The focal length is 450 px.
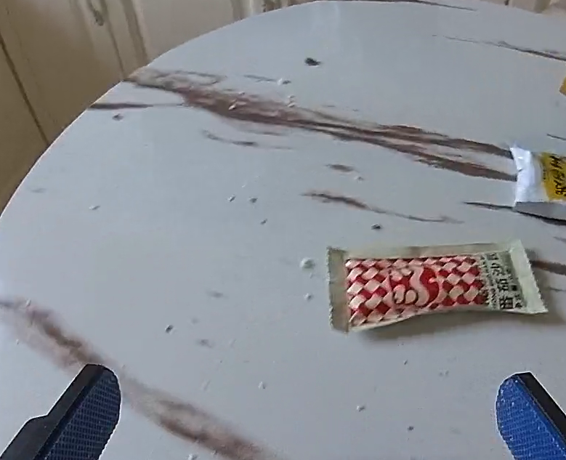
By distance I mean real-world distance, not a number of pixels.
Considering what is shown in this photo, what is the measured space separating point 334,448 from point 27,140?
1383 millimetres

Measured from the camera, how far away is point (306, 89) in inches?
11.54

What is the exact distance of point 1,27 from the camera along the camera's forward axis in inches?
39.20

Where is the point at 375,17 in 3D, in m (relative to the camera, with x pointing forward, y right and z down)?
(0.367, 0.078, -0.184)

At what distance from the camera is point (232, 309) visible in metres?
0.188

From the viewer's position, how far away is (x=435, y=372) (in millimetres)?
159

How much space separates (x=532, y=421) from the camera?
0.289 ft

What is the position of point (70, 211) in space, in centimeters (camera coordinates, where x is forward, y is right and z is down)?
(23.9, -11.8, -1.0)

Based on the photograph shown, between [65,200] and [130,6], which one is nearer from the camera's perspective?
[65,200]

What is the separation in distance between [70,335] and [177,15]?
856mm

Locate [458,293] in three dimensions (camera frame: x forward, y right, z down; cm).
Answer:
(17.2, 6.8, 2.5)

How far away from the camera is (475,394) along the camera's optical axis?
151mm

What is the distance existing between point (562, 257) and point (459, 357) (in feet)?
0.246

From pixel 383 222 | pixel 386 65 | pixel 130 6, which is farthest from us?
pixel 130 6

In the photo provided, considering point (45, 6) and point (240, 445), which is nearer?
point (240, 445)

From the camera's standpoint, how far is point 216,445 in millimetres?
150

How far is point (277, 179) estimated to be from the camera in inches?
9.36

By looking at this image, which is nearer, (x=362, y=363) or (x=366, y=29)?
(x=362, y=363)

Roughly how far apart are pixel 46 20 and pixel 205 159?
3.310ft

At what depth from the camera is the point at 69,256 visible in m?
0.217

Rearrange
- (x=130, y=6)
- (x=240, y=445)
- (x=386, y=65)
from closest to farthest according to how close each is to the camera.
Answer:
(x=240, y=445) → (x=386, y=65) → (x=130, y=6)

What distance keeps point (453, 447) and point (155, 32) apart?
3.241 ft

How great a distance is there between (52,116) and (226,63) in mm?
1109
